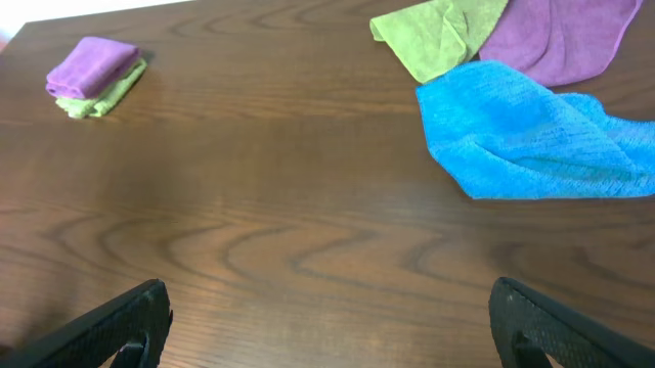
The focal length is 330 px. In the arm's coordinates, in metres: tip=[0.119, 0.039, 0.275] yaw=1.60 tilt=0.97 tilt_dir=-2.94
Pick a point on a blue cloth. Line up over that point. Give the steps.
Blue cloth: pixel (528, 143)
Spot straight below the gripper: (391, 352)
Error right in the image ≈ 0.175 m
Error up in the image ≈ 0.208 m
Image right, in the arm's axes = (cos(yaw), sin(yaw)) = (cos(1.60), sin(1.60)) = (-0.029, 1.000)
Image up, in the arm's axes = (-sin(yaw), cos(yaw)) = (-1.000, -0.029)
Move = error right × image right + error up × image up = 0.175 × (-0.029, 1.000) + 0.208 × (-1.000, -0.029) = (-0.213, 0.169) m
Goal = tip + move = (0.119, 0.039) + (-0.213, 0.169) = (-0.094, 0.208) m
Distance to move = √((-0.213)² + 0.169²) = 0.272 m
Lined up to begin with (within 0.02 m)? 0.272 ≥ 0.02, so no
